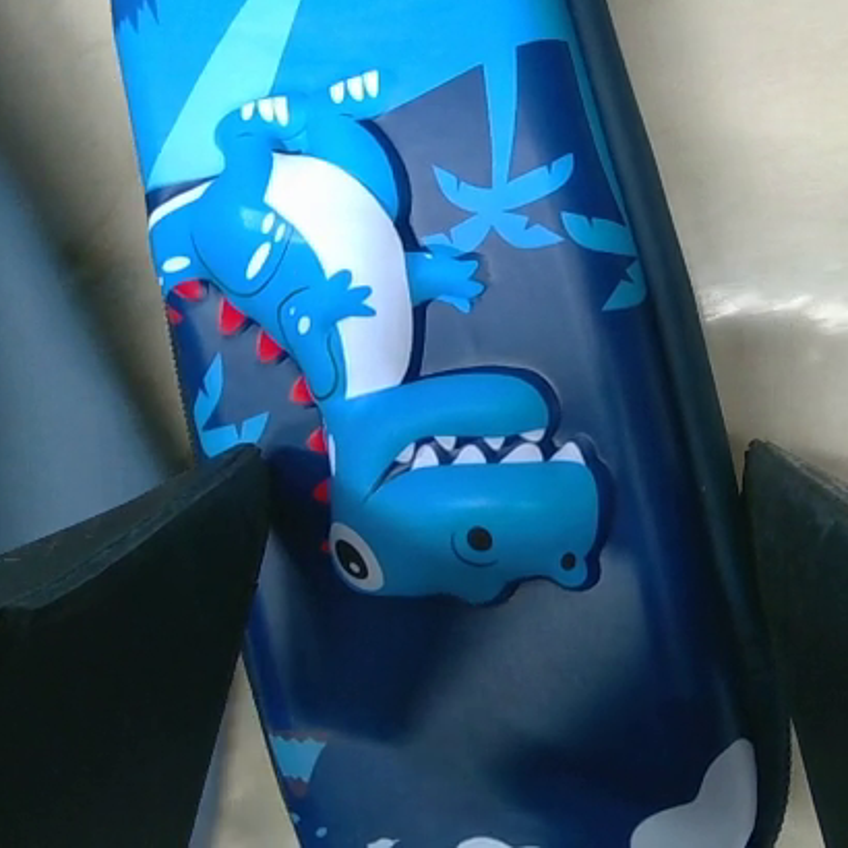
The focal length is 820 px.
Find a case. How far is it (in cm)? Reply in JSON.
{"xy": [431, 331], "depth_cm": 13.7}
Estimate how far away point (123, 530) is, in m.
0.100
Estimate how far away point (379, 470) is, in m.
0.138
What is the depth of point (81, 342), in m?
0.198
